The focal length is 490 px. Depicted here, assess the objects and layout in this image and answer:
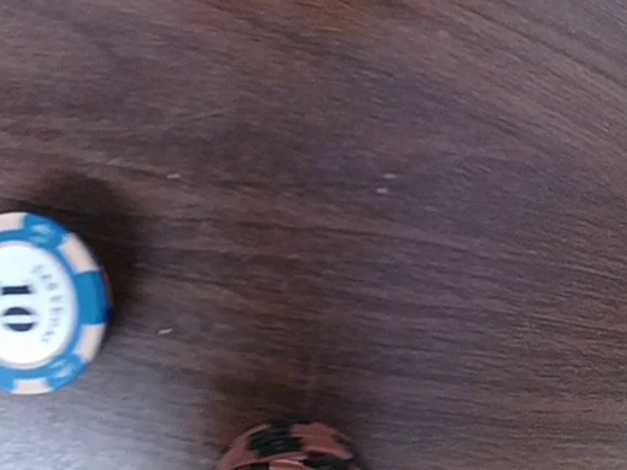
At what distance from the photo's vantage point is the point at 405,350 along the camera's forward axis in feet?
0.376

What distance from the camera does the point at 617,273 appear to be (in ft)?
0.403

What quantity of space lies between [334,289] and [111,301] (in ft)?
0.169

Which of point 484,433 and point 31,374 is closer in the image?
point 31,374

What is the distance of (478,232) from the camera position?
11.6 cm

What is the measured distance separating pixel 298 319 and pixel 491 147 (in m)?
0.063

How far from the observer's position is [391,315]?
114mm

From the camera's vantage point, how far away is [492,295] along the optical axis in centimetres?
11.7

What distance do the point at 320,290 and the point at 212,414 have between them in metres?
0.039

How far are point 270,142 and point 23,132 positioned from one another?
5.9 centimetres

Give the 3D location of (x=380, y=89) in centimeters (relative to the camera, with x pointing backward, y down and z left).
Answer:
(-11.3, -3.4, -1.6)

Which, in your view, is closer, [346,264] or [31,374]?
[31,374]

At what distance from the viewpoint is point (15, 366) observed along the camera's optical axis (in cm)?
8.9

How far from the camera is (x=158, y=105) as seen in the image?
106mm

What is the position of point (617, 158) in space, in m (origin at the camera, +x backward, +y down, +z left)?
(-0.122, -0.023, -0.087)

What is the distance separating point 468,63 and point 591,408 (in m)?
0.102

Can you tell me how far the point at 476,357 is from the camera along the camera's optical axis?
0.384 ft

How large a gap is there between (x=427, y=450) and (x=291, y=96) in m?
0.093

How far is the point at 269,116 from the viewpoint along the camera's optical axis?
0.358ft

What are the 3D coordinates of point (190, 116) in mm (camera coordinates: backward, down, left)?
(-107, -27, 27)
